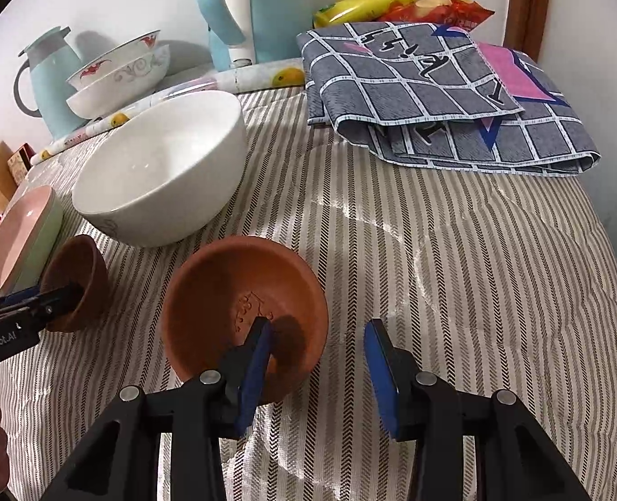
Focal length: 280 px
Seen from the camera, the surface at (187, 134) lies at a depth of 7.2 inches.
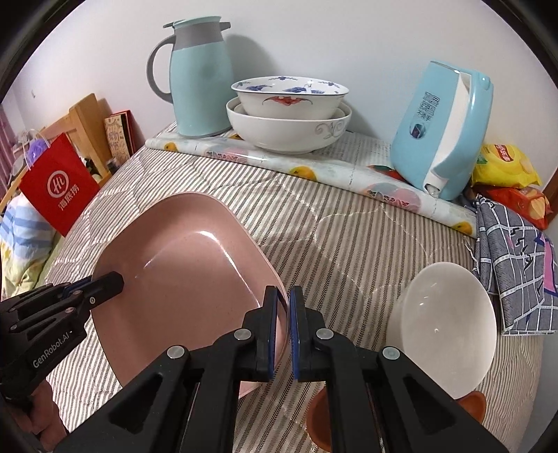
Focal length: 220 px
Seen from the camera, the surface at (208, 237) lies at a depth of 7.0 inches.
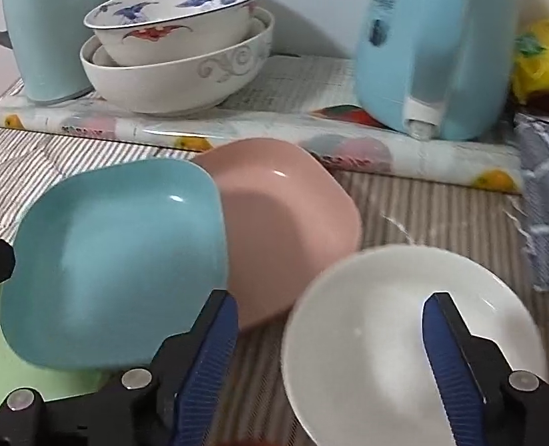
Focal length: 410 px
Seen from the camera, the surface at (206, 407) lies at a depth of 3.5 inches.
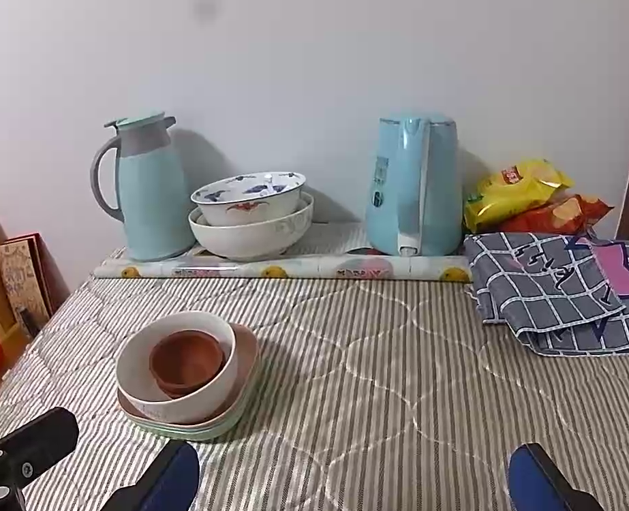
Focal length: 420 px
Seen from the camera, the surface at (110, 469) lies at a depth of 13.3 inches.
